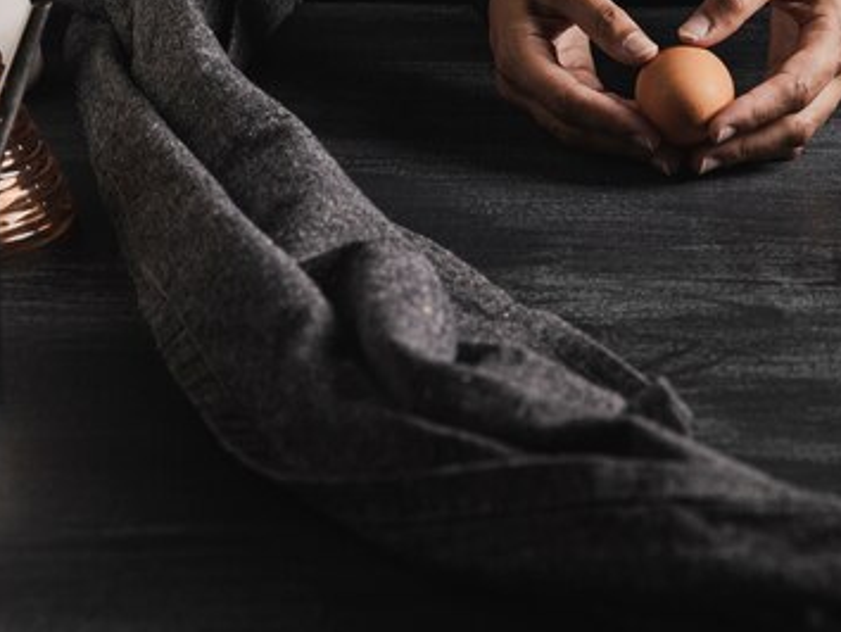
(1) Does the brown egg measure less than 0.09m from side to side? (yes/no)
Solution: Yes.
